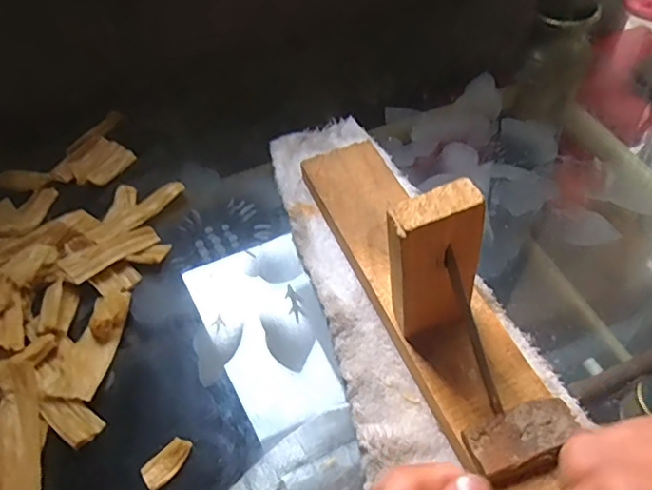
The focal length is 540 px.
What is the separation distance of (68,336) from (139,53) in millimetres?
288

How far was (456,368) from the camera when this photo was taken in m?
0.306

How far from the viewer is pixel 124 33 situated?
511 millimetres

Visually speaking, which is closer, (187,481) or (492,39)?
(187,481)

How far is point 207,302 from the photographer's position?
14.75 inches

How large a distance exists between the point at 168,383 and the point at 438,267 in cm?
18.5

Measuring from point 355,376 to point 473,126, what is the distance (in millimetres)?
255

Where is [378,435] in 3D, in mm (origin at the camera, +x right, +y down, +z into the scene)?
(29, 106, 299)

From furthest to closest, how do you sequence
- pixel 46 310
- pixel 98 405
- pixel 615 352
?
1. pixel 615 352
2. pixel 46 310
3. pixel 98 405

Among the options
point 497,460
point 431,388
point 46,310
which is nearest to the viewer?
point 497,460

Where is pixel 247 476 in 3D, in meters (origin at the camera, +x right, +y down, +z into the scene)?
(-0.052, 0.153, 0.359)

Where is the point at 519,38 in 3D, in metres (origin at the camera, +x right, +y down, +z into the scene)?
(0.204, -0.217, 0.577)

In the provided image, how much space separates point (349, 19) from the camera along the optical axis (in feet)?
1.880

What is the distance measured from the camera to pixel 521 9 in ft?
1.959

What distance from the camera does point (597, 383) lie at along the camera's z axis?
0.427 metres

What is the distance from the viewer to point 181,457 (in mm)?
305

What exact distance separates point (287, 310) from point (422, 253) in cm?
13.2

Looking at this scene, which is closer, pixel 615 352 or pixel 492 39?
pixel 492 39

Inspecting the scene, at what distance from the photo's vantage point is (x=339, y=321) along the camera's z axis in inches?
13.69

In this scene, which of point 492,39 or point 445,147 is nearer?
point 445,147

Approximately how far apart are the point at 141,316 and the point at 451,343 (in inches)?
8.10

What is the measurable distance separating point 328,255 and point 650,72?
20.56 inches

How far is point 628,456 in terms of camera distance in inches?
7.64
